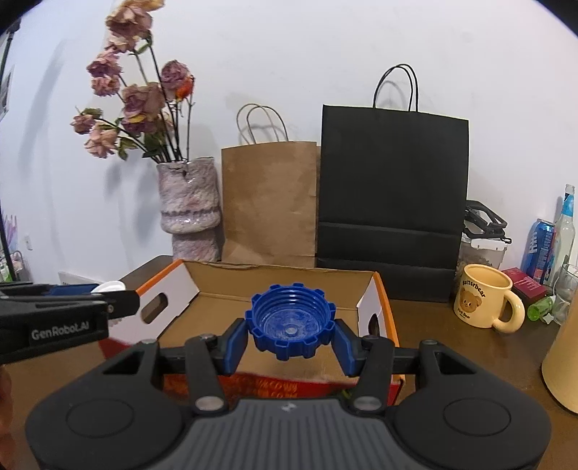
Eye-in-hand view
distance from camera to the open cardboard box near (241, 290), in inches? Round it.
Looks like 18 inches.
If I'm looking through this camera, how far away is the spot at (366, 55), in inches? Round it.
Around 16 inches.
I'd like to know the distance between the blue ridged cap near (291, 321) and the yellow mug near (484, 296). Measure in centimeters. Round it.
Looks like 35 centimeters.
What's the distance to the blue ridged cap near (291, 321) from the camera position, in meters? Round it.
The blue ridged cap near (291, 321) sits about 0.15 meters away.
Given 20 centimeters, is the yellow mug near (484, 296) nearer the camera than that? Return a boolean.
false
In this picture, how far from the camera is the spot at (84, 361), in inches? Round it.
That's 11 inches.
